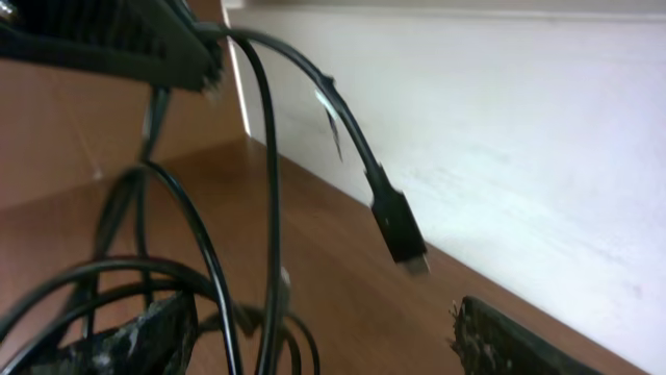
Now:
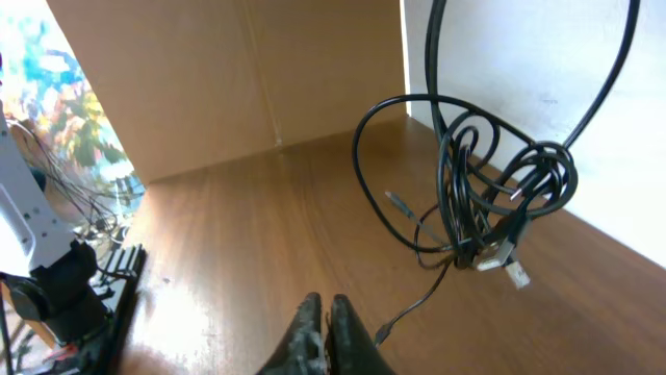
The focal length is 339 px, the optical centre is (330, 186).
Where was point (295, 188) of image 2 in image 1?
[121, 227]
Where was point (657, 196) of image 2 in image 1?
[439, 201]
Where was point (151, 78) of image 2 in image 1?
out of view
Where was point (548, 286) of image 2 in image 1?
[375, 291]
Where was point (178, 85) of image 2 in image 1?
out of view
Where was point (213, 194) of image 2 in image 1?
[0, 250]
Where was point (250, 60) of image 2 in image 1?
[42, 78]
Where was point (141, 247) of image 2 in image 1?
out of view
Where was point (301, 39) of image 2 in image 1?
hidden
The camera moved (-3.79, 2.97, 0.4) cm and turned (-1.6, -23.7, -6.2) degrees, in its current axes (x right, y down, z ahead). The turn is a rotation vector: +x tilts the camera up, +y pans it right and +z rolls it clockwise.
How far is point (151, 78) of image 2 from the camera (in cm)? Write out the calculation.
Same point in image 1: out of view, so can't triangulate
Depth by eye: about 82.9 cm
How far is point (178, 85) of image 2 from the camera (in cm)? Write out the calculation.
Same point in image 1: out of view, so can't triangulate
Depth by eye: about 85.2 cm
